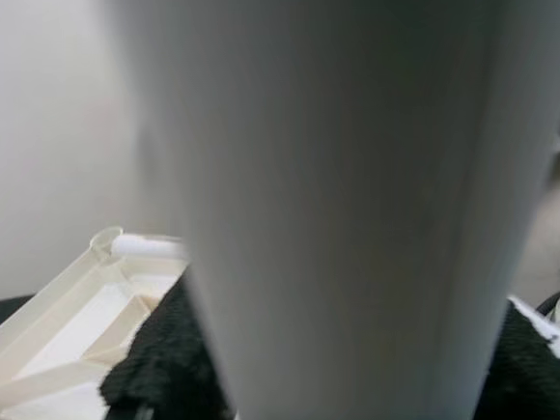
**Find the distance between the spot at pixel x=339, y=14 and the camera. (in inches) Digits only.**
1.6

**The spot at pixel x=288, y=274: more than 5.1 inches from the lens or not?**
no

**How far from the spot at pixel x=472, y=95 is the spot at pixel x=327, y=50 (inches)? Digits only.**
0.7

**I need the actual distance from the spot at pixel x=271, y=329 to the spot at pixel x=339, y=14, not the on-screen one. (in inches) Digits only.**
1.8

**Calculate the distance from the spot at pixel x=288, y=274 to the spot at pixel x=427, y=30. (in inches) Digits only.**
1.4

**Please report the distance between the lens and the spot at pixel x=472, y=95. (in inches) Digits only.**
1.7

